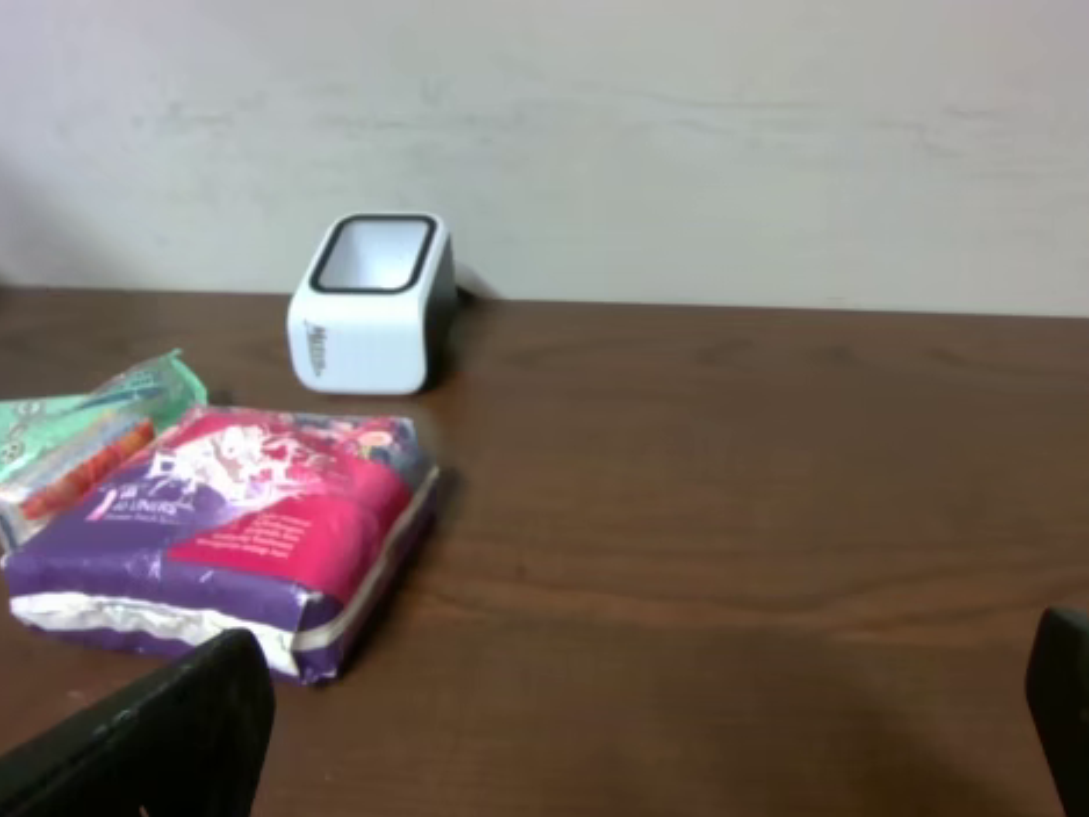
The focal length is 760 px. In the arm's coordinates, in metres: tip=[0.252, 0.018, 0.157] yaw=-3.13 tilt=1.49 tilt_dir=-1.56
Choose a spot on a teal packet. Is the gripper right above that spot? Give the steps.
Teal packet: pixel (15, 428)
Where the gripper would land: below the picture
Error right in the picture ~ -0.331 m
Error up in the picture ~ 0.273 m
Picture right, in the arm's axes = (cos(yaw), sin(yaw)) = (cos(-3.13), sin(-3.13)) = (-1.000, -0.012)
Picture up, in the arm's axes = (-sin(yaw), cos(yaw)) = (0.012, -1.000)
Move = error right * picture right + error up * picture up = -0.331 * (-1.000, -0.012) + 0.273 * (0.012, -1.000) = (0.334, -0.269) m
Target = tip + move = (0.252, 0.018) + (0.334, -0.269) = (0.586, -0.251) m
Length of the move = sqrt(0.334**2 + (-0.269)**2) = 0.429 m
Lined up (within 0.02 m)? 0.429 >= 0.02, so no
